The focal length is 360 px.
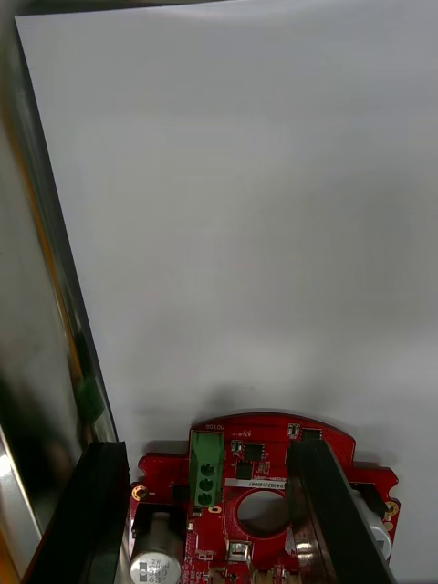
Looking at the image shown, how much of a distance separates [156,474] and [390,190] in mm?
111

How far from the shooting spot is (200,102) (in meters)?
0.09

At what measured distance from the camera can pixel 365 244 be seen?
0.10 metres

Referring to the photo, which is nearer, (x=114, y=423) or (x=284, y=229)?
(x=284, y=229)

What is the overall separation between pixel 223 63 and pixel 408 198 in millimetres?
57

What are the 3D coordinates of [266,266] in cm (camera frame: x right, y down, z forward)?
(1.5, -0.4, 9.8)

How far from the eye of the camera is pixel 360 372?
10.8cm

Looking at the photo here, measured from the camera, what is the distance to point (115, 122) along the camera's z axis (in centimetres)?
8.6

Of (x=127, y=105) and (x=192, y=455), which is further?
(x=192, y=455)

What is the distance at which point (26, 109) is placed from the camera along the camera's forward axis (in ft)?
0.27

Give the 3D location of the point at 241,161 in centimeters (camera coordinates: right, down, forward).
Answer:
(0.8, -3.0, 8.9)

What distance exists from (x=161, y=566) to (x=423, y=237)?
4.73 inches

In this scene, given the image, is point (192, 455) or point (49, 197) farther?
point (192, 455)

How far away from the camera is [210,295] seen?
0.10 metres

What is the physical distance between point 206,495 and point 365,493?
2.04 inches

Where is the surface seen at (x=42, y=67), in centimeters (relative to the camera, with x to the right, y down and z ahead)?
(-3.9, -4.9, 8.1)

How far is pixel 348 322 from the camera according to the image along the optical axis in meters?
0.10

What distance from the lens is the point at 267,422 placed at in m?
0.11

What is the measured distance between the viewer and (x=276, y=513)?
4.80 inches
